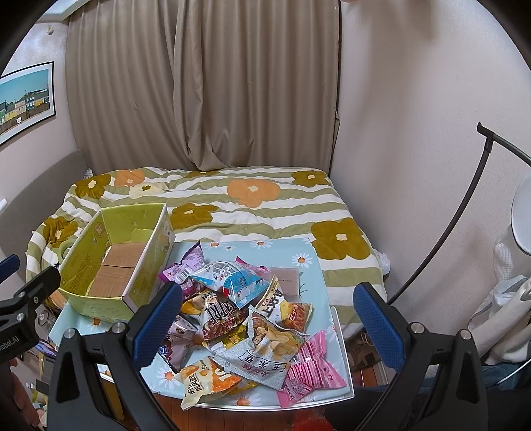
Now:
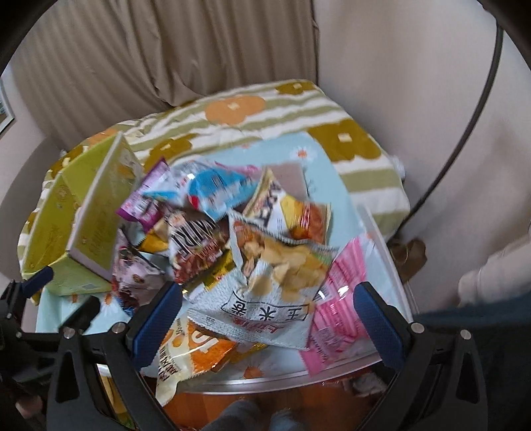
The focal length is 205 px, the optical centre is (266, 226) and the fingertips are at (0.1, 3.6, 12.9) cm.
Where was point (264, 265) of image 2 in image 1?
[266, 340]
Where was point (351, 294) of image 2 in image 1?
[312, 362]
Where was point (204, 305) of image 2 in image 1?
[227, 355]
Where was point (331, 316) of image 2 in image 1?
[298, 372]
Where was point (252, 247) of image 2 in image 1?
[261, 329]
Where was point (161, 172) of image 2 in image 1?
[198, 256]
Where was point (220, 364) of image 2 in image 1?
[228, 389]
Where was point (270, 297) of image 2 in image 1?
[266, 356]
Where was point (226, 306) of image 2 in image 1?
[242, 357]
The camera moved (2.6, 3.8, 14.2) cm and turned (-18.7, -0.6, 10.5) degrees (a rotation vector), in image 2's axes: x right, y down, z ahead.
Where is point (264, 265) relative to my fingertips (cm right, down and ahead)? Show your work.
Same point in image 1: (266, 340)
Lens distortion: too large to triangulate
Depth: about 15.0 cm
Right of the camera: about -0.1 cm
Down from the camera: about 3.0 cm
Offset = (right, down, depth) - fingertips = (-0.1, 3.0, 15.0) - (0.1, 3.6, 12.9) = (-0.2, -0.6, 2.1) cm
If I closed now, would that point be between the fingertips? no
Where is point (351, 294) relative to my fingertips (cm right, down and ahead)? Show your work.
Same point in image 1: (312, 362)
Lens distortion: too large to triangulate
Depth: about 16.6 cm
Right of the camera: about 7.7 cm
Down from the camera: about 6.2 cm
Offset = (right, down, depth) - fingertips = (7.7, 6.2, 16.6) - (0.1, 3.6, 12.9) = (7.6, 2.6, 3.7) cm
If I closed now, would that point be between the fingertips? no
